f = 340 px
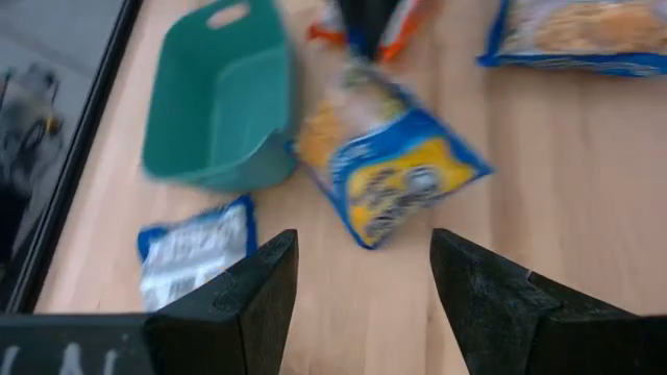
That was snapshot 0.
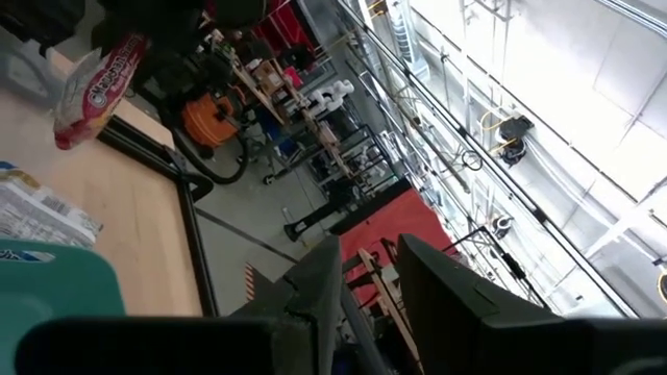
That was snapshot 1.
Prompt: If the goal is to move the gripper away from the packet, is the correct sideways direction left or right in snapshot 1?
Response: Right

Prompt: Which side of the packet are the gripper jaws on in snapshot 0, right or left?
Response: Right

